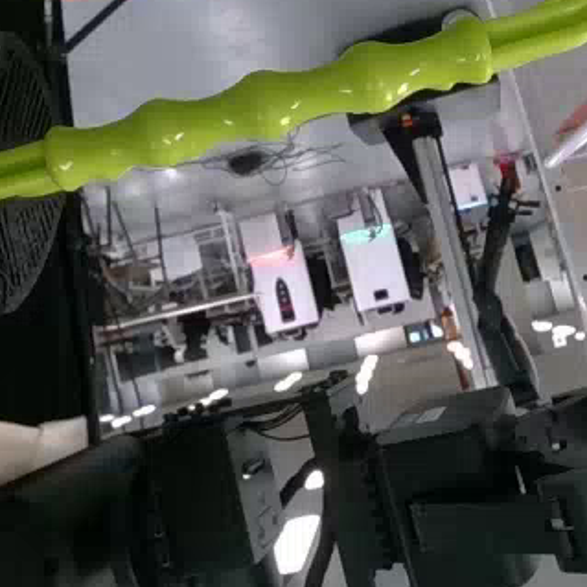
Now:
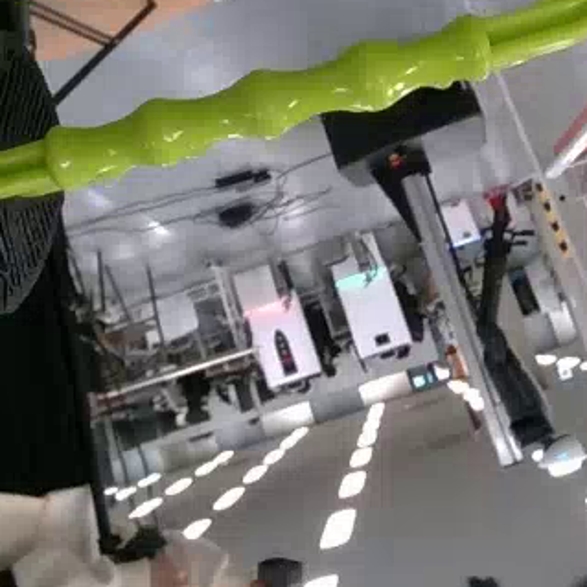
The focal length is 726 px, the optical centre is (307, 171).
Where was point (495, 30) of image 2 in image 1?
moved
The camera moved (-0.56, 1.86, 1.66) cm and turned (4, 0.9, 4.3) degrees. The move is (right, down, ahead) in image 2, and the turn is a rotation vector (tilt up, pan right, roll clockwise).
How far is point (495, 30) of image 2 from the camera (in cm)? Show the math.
In image 1: it moved, so can't triangulate
Estimated depth ~ 17.1 cm
